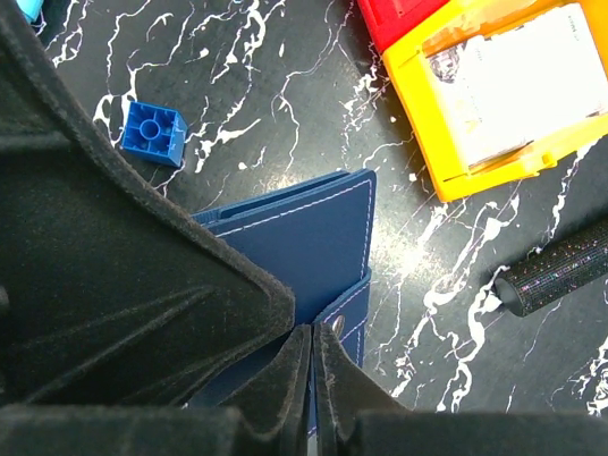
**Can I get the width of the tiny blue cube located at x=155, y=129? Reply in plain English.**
A grasp on the tiny blue cube located at x=155, y=129 requires a jaw opening of about 3.9 centimetres.

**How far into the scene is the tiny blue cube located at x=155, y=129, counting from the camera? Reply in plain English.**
The estimated depth of the tiny blue cube located at x=155, y=129 from the camera is 30.7 centimetres.

